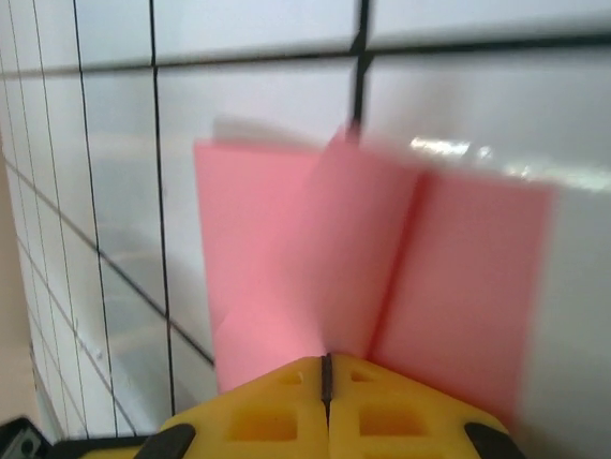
From the viewpoint of this photo, the paper near (352, 250) is 85 mm away.
Comparing how far the spot at pixel (72, 194) and the spot at pixel (281, 328) are from the camera, the nearer is the spot at pixel (281, 328).
Between the spot at pixel (213, 38) and the spot at pixel (43, 44), the nearer to the camera turns out to be the spot at pixel (213, 38).
